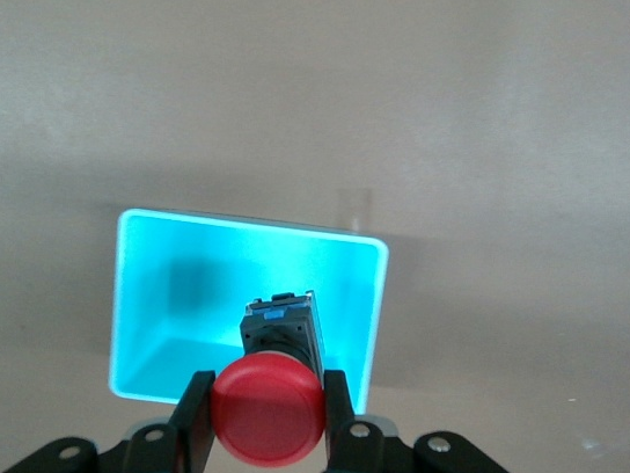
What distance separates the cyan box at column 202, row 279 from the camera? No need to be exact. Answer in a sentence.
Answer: The z-distance from the camera to the cyan box at column 202, row 279 is 13 inches.
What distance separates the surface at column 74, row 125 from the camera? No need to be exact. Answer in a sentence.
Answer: The z-distance from the camera to the surface at column 74, row 125 is 12 inches.
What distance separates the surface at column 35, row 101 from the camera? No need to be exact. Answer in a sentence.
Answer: The z-distance from the camera to the surface at column 35, row 101 is 11 inches.
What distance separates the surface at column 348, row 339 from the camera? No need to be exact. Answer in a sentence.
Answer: The z-distance from the camera to the surface at column 348, row 339 is 12 inches.
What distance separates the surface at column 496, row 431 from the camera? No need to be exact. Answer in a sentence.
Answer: The z-distance from the camera to the surface at column 496, row 431 is 13 inches.
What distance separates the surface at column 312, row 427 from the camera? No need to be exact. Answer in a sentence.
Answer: The z-distance from the camera to the surface at column 312, row 427 is 6 inches.
